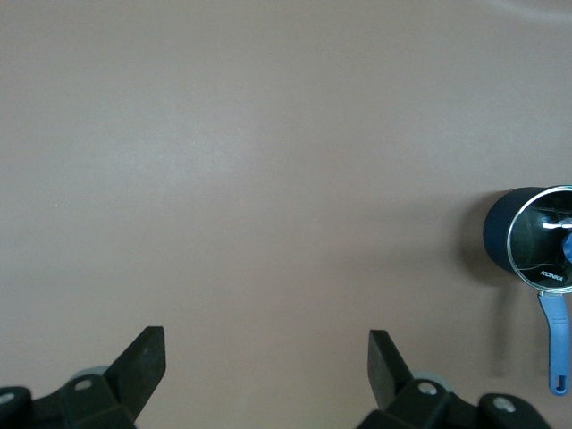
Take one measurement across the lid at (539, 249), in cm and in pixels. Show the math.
Actual size ≈ 16.0 cm
Edges: (539, 193), (539, 289)
Apparent size = 289 - 193 = 96 px
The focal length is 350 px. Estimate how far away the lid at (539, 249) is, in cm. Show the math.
Distance = focal length * actual size / apparent size = 350 * 16.0 / 96 = 58.3 cm
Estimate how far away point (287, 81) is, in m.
0.609
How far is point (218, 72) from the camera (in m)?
0.610
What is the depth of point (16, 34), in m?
0.610
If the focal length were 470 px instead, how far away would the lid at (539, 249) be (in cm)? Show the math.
Distance = focal length * actual size / apparent size = 470 * 16.0 / 96 = 78.3 cm
